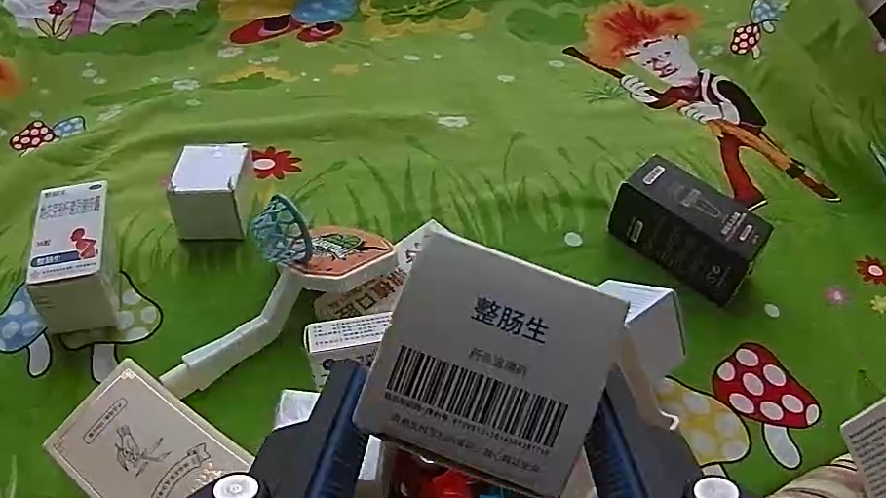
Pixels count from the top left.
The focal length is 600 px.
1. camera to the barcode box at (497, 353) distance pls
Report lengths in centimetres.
10 cm
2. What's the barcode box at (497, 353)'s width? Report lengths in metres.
0.04 m
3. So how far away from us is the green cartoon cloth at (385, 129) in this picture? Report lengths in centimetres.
39 cm
